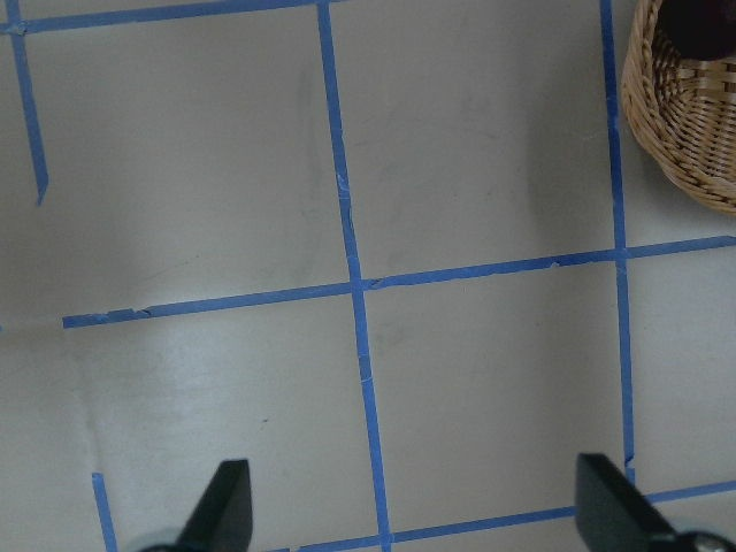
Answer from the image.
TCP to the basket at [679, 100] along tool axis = 307 mm
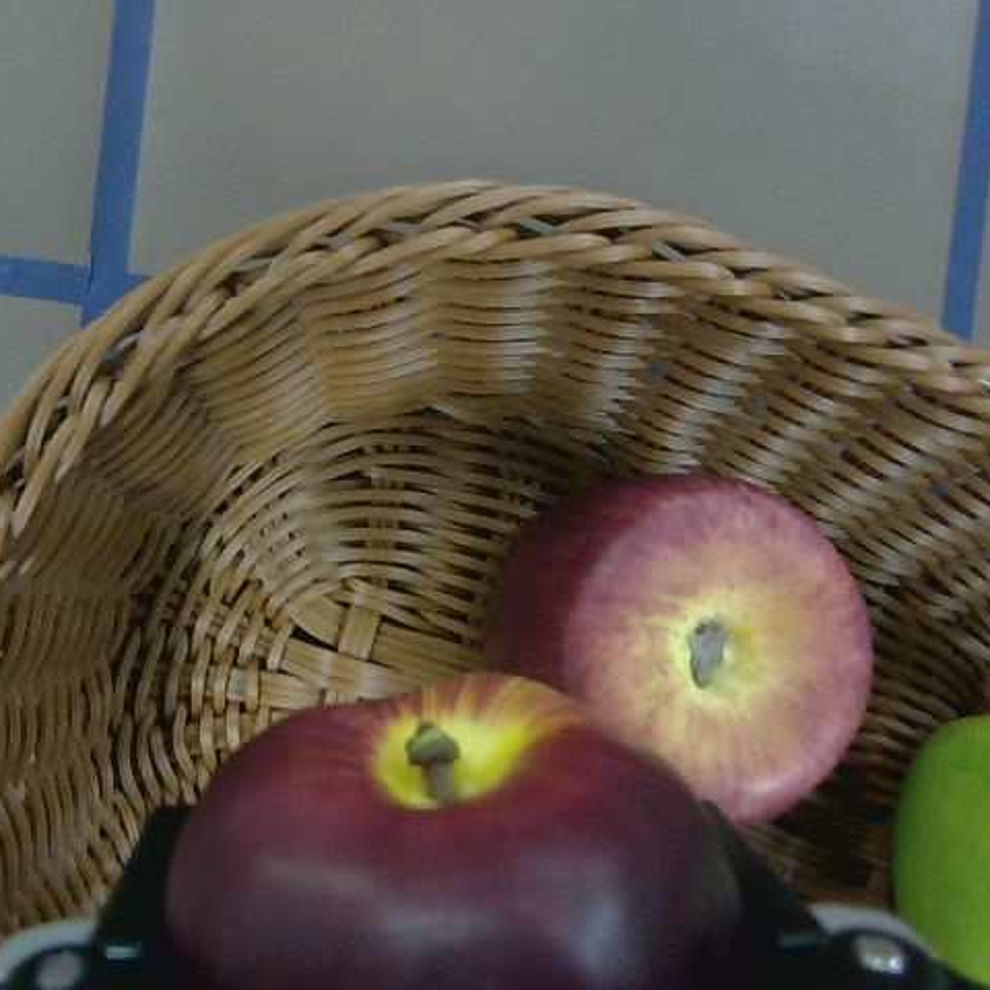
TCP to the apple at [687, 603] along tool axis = 29 mm
